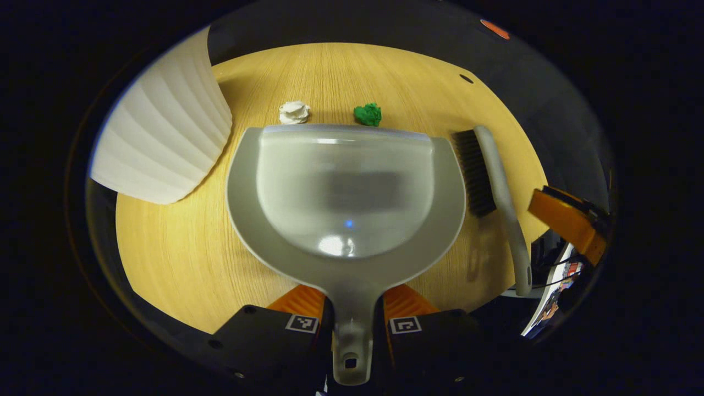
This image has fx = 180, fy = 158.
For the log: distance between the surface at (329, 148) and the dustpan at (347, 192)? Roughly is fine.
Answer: 2 inches
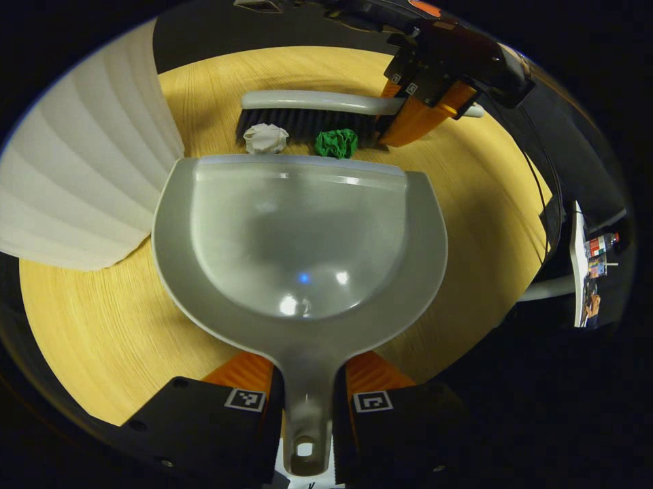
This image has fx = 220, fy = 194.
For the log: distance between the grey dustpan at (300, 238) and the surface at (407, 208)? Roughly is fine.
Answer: 3 inches
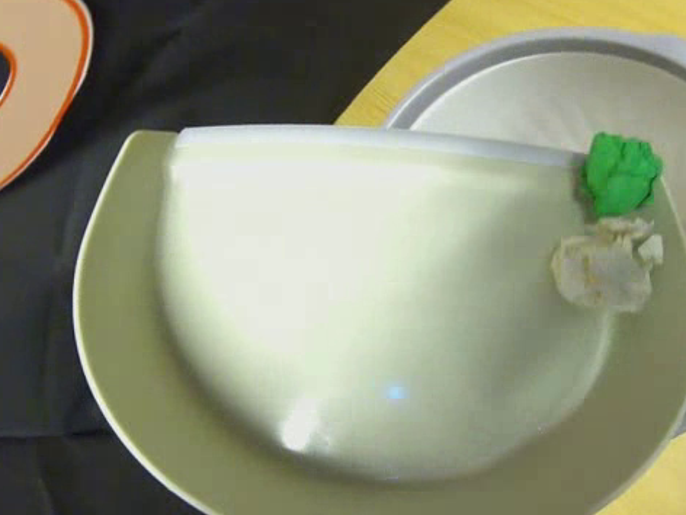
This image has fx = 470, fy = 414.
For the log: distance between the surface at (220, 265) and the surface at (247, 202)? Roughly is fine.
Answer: 1 inch
